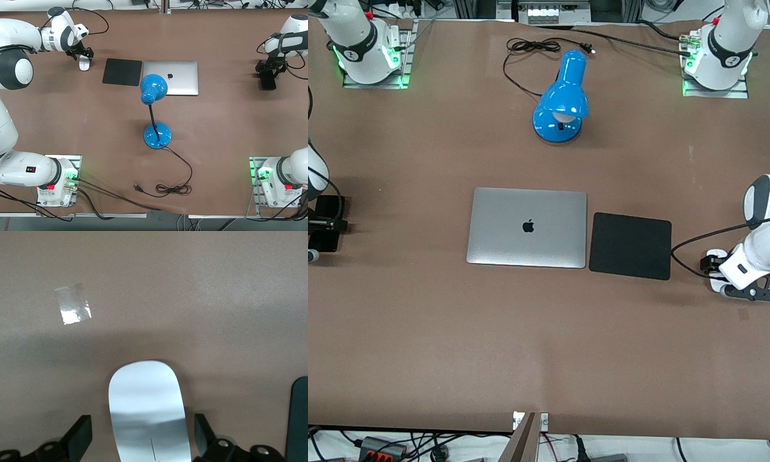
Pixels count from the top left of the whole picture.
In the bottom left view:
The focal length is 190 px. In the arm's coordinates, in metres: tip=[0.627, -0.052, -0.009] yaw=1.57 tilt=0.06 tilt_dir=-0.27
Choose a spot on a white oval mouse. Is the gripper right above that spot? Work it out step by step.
White oval mouse: at (146, 409)
Spot straight below the gripper: (143, 419)
Gap right in the image ≈ 0.004 m
Gap up in the image ≈ 0.016 m
Image right, in the arm's axes = (cos(yaw), sin(yaw)) = (cos(1.57), sin(1.57)) = (0.001, 1.000)
Image up, in the arm's axes = (-sin(yaw), cos(yaw)) = (-1.000, 0.001)
Move = gap right · image right + gap up · image up = 0.004 · (0.001, 1.000) + 0.016 · (-1.000, 0.001) = (-0.016, 0.004) m
New position = tip + move = (0.627, -0.052) + (-0.016, 0.004) = (0.611, -0.048) m
Distance to move = √((-0.016)² + 0.004²) = 0.016 m
Lined up (within 0.02 m)? 0.016 < 0.02, so yes
